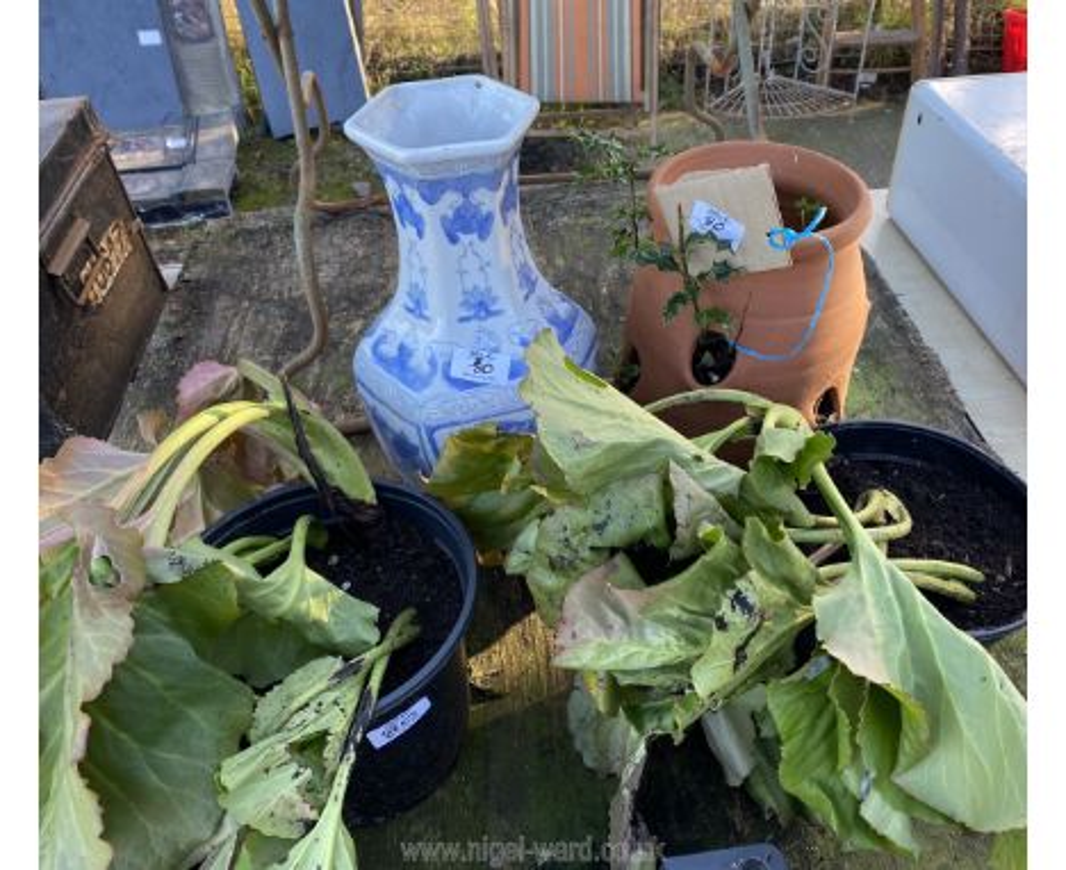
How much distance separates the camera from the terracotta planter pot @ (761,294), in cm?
Maybe 99.3 cm.
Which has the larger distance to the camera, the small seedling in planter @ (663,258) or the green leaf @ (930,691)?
That's the small seedling in planter.
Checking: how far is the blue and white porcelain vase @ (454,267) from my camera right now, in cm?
The camera is 98.0 cm from the blue and white porcelain vase @ (454,267).
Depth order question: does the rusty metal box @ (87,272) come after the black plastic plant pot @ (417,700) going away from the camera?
Yes
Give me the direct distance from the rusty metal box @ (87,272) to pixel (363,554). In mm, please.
~560 mm
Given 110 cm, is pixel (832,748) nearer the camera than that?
Yes
